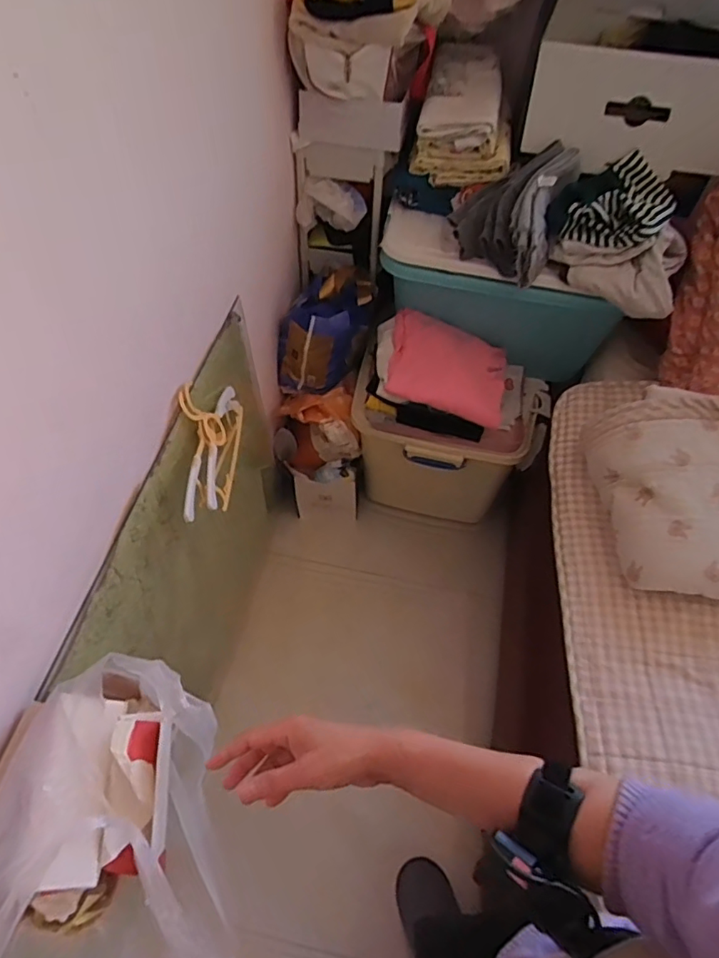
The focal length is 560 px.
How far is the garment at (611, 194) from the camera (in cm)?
101.5
